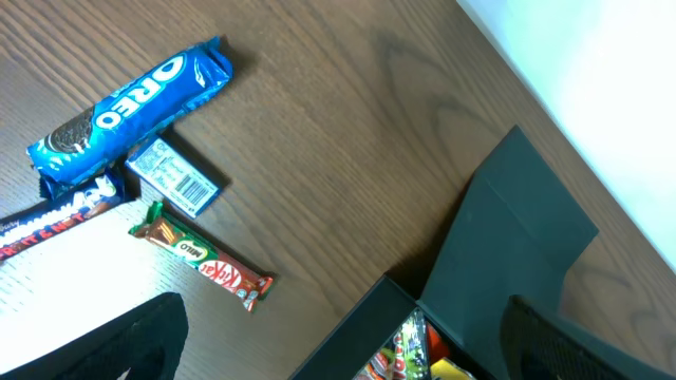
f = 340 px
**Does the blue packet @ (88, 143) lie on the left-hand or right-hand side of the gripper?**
left

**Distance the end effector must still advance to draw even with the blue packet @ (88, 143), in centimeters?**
roughly 19.1 centimetres

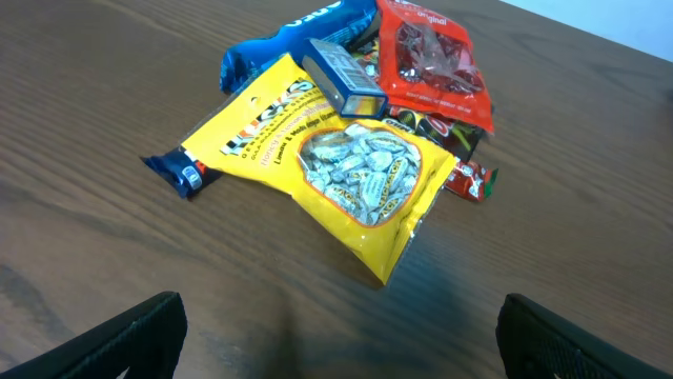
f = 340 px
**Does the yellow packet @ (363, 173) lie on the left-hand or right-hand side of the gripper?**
right

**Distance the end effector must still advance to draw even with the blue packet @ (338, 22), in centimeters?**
roughly 26.7 centimetres

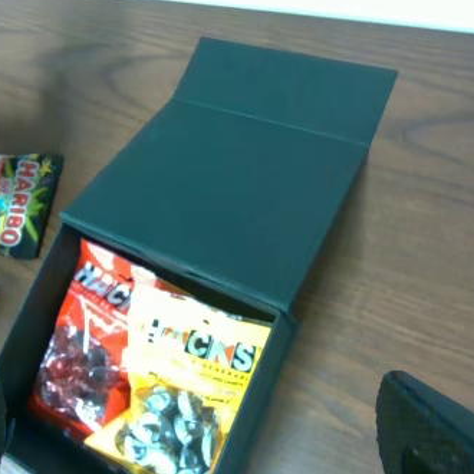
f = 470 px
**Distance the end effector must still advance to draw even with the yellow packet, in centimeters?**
roughly 21.4 centimetres

